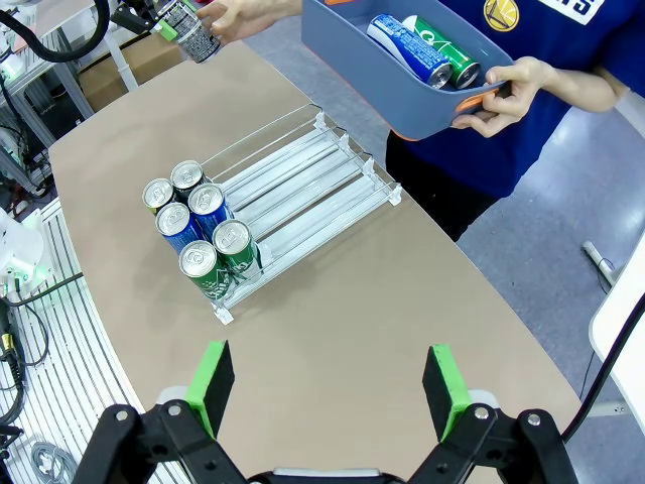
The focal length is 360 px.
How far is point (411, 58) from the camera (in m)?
0.409
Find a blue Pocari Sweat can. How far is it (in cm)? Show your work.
Pixel: (207, 202)
Edge pixels: (195, 218), (225, 202)
Apparent span = sqrt((225 - 195)^2 + (218 - 202)^2) = 34 px
True span: about 4.7 cm
Distance from the camera = focal length * true span / apparent span = 360 * 4.7 / 34 = 49.8 cm
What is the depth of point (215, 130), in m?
0.720
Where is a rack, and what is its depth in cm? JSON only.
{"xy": [296, 180], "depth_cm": 66.1}
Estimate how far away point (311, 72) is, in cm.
200.2
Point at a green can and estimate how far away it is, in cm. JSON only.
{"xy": [200, 262], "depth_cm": 45.2}
